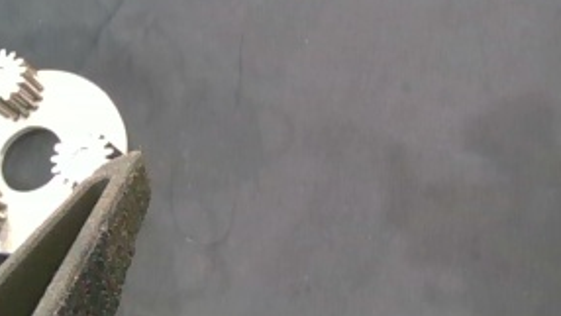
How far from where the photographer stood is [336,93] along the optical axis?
0.460 metres

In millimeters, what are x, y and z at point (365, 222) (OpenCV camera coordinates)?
(58, 44, 423)

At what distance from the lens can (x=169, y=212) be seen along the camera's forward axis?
448 mm

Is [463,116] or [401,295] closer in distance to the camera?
[401,295]

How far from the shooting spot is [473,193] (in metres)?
0.417

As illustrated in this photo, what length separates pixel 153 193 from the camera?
1.495 feet

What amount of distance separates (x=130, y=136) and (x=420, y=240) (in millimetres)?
221

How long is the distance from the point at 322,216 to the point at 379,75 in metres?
0.112

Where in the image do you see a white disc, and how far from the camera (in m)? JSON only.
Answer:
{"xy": [34, 152], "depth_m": 0.483}

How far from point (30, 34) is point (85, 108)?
9.0 cm

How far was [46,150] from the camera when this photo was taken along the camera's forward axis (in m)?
0.482

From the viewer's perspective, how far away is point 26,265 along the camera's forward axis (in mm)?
96

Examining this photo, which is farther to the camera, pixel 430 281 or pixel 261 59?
pixel 261 59

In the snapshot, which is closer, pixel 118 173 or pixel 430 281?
pixel 118 173

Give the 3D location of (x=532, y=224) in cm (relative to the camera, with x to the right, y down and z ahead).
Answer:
(16.5, 4.4, 40.3)

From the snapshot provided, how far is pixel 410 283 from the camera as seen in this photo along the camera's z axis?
15.87 inches

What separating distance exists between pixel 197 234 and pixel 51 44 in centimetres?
19.9

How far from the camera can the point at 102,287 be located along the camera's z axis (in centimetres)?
10.5
